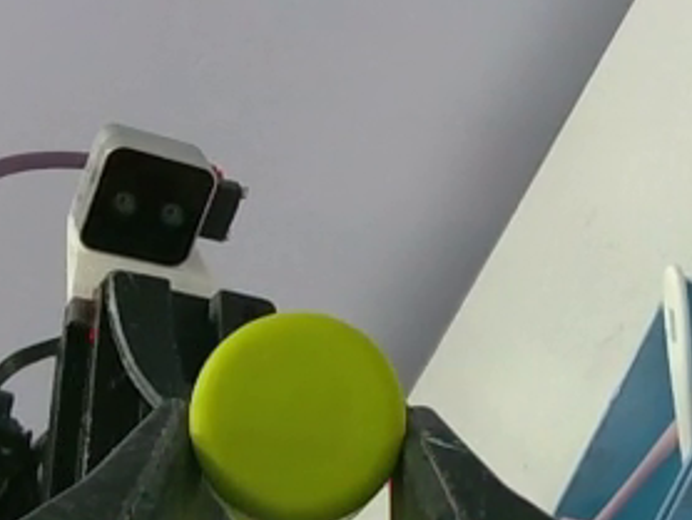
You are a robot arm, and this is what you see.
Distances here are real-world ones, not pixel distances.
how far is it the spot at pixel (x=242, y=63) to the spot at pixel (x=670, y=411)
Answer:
0.439 m.
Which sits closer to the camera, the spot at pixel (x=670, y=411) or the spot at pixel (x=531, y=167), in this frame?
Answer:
The spot at pixel (x=670, y=411).
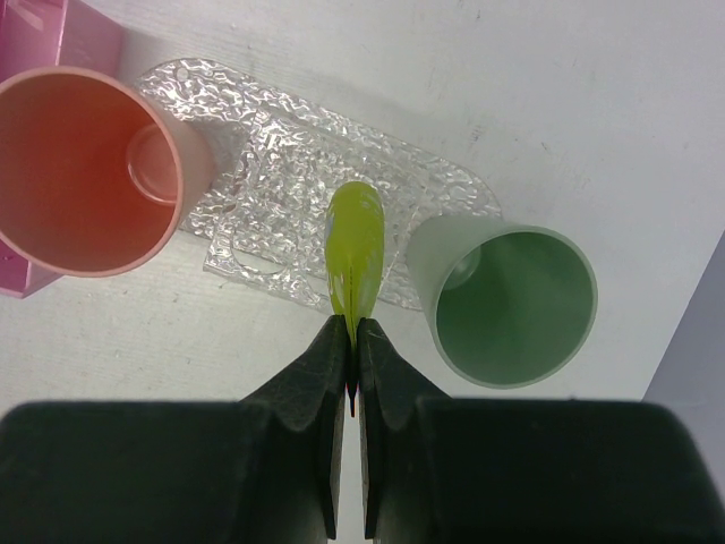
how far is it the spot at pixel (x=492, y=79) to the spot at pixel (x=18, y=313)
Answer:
0.387 m.
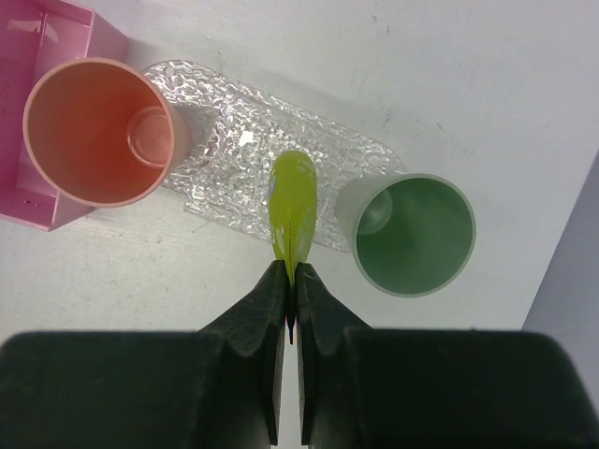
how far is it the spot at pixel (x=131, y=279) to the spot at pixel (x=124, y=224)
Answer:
0.057 m.
